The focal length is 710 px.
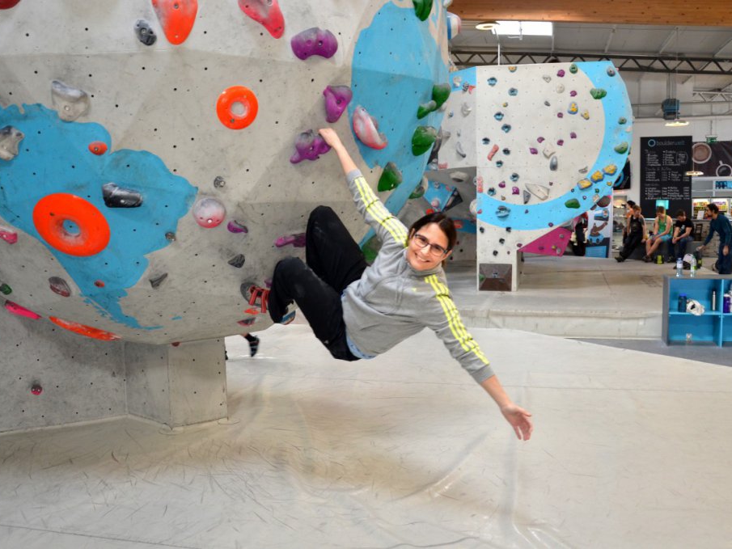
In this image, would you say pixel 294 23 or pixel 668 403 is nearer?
pixel 294 23

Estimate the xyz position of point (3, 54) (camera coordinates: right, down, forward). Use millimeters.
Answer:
(-1275, -774, 2488)

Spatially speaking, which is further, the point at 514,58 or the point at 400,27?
the point at 514,58

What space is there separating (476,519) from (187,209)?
5.75ft

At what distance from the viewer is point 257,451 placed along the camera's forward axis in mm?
3816

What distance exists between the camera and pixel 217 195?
2.78 metres

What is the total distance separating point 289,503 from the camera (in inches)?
125

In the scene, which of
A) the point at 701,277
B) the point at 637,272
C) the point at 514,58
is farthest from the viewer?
the point at 514,58

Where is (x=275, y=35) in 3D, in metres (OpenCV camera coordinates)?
(-0.33, -0.88, 2.62)

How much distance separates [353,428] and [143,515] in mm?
1465

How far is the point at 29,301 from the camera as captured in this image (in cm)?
326

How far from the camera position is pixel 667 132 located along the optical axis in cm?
2287

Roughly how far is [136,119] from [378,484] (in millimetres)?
1972

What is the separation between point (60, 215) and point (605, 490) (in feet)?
8.70

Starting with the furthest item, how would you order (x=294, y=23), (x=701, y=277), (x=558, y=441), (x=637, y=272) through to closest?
(x=637, y=272) → (x=701, y=277) → (x=558, y=441) → (x=294, y=23)

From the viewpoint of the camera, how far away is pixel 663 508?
3.13 m

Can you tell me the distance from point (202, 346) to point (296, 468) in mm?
1006

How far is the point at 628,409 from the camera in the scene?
4514 millimetres

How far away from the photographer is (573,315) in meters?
7.99

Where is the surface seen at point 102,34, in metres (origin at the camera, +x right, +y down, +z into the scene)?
(-0.92, -0.84, 2.47)

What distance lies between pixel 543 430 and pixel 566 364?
1610 millimetres

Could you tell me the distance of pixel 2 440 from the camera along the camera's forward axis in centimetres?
400
